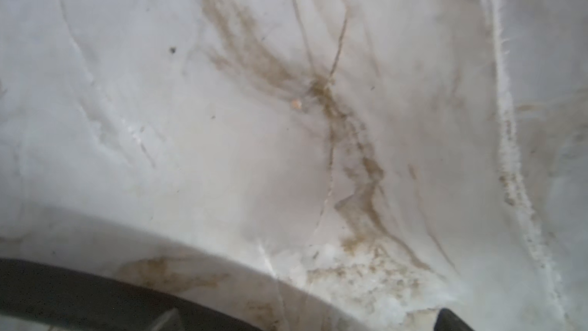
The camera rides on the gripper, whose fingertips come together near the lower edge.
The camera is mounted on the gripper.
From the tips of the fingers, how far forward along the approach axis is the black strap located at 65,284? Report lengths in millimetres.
29 millimetres.
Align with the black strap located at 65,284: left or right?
Left.
